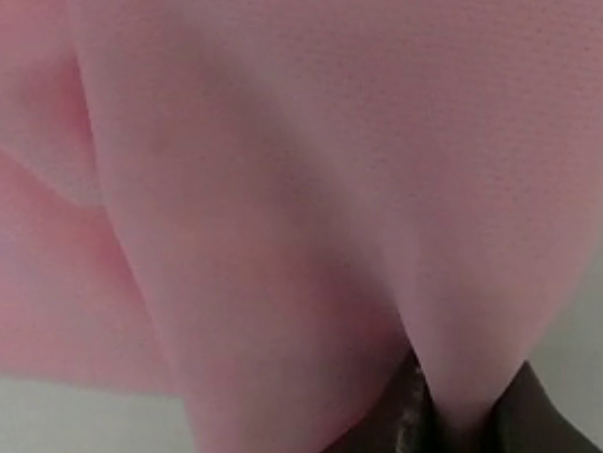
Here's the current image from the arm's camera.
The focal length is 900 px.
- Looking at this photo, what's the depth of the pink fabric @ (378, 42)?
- 12.6 cm.
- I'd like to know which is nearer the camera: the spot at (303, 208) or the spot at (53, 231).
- The spot at (303, 208).
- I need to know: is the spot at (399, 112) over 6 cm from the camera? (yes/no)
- Yes.
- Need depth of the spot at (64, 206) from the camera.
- 16.7 cm.
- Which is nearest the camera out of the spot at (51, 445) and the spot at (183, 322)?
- The spot at (183, 322).
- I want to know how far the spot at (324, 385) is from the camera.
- 15.3 cm.
